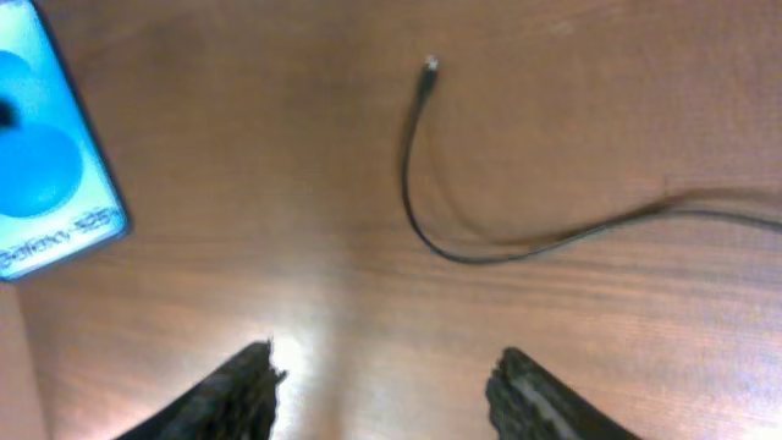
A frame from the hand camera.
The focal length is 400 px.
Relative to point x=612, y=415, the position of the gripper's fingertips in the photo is higher.
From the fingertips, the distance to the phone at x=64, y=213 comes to 22 cm.
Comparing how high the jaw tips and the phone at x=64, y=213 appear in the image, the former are lower.
